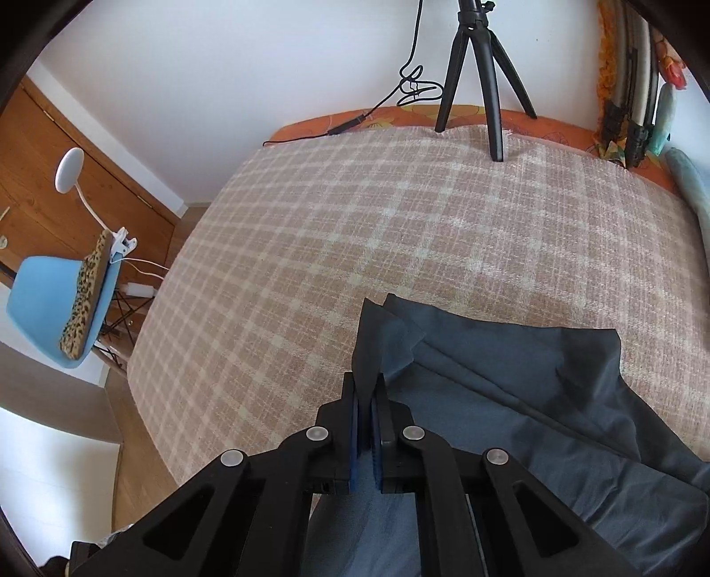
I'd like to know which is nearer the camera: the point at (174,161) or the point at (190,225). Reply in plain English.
Of the point at (174,161) and the point at (190,225), the lower depth value goes to the point at (174,161).
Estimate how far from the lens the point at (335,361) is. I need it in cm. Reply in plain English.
The range from the camera to the point at (335,361) is 21.9 cm.
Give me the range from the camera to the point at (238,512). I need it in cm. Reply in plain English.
From the lens, the point at (238,512) is about 4.9 cm away.
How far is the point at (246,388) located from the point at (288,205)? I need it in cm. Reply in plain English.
The distance of the point at (246,388) from the point at (288,205) is about 23.2 cm.
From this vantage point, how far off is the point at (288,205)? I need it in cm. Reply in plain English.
The camera sees the point at (288,205) at a depth of 33.4 cm.
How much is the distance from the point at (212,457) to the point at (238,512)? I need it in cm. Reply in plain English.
The point at (212,457) and the point at (238,512) sit about 24.0 cm from each other.
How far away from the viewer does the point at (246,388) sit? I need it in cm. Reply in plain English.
The distance from the camera to the point at (246,388) is 24.2 cm.
